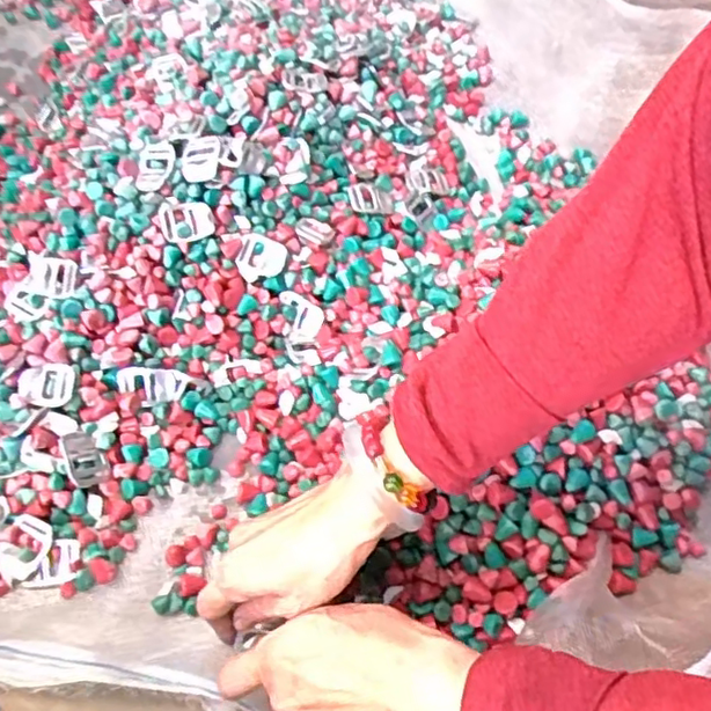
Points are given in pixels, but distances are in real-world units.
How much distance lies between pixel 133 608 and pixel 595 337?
33.6cm

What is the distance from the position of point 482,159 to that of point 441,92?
0.288ft

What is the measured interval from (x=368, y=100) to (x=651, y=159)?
376mm

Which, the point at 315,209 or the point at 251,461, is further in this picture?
the point at 315,209

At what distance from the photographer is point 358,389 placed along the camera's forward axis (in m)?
0.50

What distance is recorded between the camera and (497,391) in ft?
1.05

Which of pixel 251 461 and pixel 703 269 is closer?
pixel 703 269

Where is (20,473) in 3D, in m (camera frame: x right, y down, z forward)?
(-0.227, 0.080, 0.475)

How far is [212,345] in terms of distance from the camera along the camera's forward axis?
1.712 feet

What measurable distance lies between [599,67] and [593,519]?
471 millimetres

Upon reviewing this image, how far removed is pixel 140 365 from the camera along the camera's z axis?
50.4 cm

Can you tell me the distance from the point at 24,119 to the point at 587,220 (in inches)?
23.19

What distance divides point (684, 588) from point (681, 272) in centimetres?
24.5

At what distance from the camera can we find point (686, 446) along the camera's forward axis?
1.537 ft

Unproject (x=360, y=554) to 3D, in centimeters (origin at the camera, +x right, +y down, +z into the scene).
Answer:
(0.3, 10.3, 36.2)

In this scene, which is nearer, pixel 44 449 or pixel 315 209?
pixel 44 449

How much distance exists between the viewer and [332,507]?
36.5 centimetres

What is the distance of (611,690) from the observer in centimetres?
27.3

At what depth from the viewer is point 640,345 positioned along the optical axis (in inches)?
12.07

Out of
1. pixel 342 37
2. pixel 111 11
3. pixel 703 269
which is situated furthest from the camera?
pixel 111 11

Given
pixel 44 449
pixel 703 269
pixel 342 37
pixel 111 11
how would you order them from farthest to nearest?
pixel 111 11
pixel 342 37
pixel 44 449
pixel 703 269

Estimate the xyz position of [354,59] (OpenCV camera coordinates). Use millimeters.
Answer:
(-1, -265, 628)

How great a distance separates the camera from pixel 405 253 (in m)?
0.56
